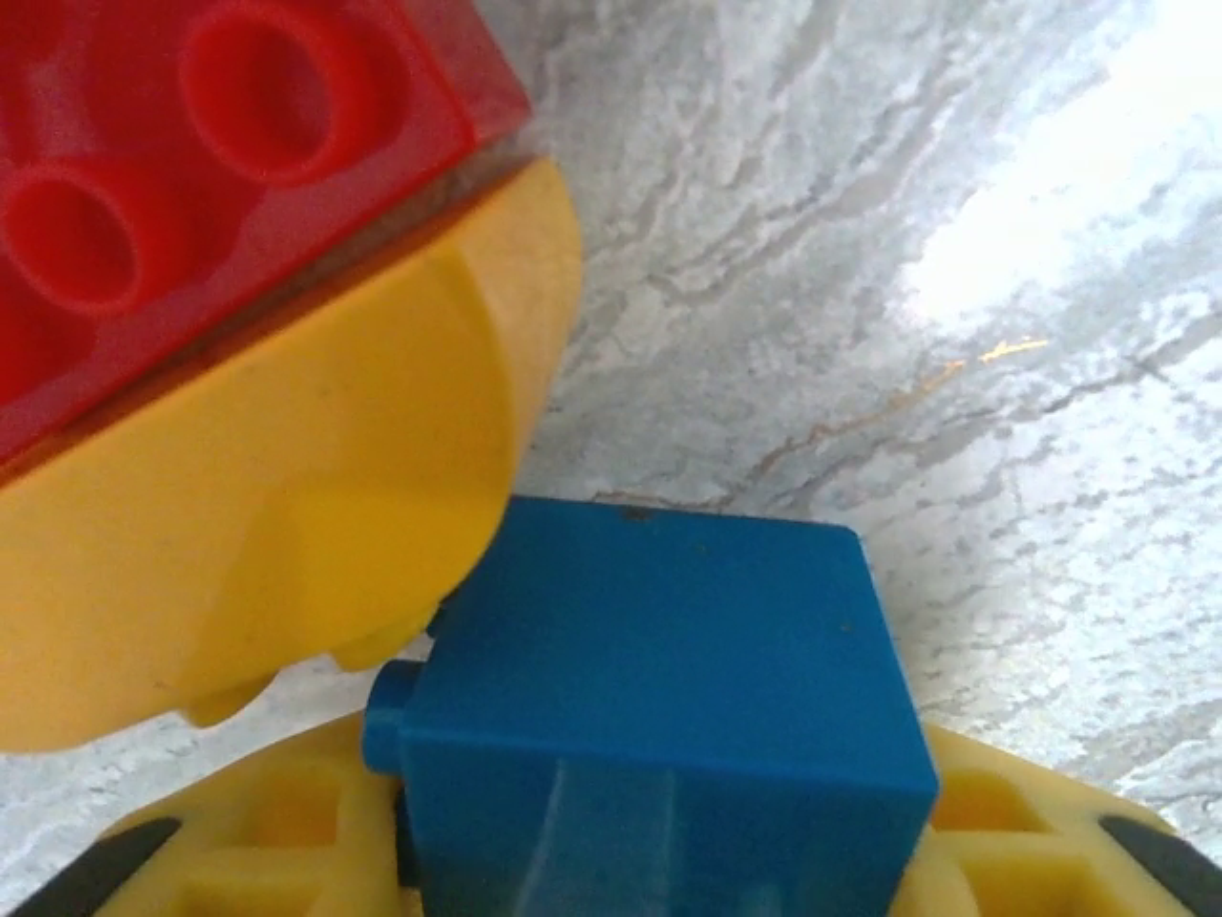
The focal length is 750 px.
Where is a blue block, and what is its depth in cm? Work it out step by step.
Position in the image: (655, 717)
Edge pixels: (369, 707), (911, 707)
Apparent size = 911 - 369 = 542 px
Physical size ≈ 4.4 cm
Depth = focal length * physical size / apparent size = 750 * 4.4 / 542 = 6.1 cm
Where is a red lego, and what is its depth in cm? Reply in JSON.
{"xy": [193, 144], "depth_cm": 4.4}
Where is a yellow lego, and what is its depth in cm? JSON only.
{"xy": [281, 505], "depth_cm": 4.4}
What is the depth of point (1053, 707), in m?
0.088
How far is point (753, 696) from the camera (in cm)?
6.0
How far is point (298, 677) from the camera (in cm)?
9.6
